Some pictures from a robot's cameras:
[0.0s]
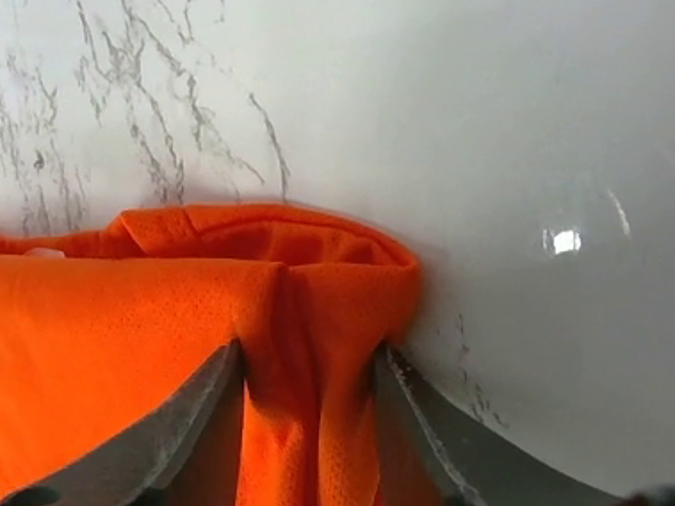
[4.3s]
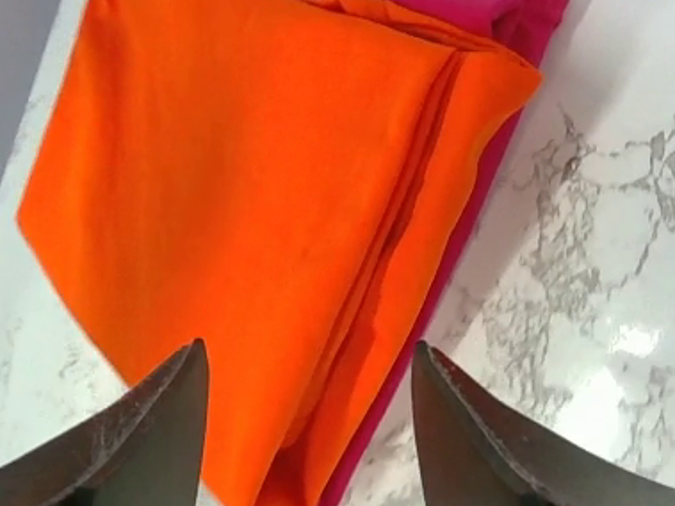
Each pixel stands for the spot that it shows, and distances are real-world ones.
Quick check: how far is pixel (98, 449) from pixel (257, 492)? ~173 mm
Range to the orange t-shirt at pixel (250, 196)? ~273 mm
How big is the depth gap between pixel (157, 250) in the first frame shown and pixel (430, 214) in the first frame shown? ~40 mm
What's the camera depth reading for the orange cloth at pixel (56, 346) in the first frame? ~199 mm
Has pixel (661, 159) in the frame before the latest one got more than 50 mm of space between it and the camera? yes
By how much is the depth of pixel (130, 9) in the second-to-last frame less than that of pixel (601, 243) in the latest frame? 49 mm
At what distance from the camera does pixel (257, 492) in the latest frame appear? ~251 mm
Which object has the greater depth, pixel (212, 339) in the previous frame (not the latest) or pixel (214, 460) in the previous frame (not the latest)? pixel (212, 339) in the previous frame (not the latest)
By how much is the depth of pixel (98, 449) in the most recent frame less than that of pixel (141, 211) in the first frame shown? 99 mm
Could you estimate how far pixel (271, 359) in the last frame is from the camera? ~252 mm
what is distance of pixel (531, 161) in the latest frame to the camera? ~259 mm
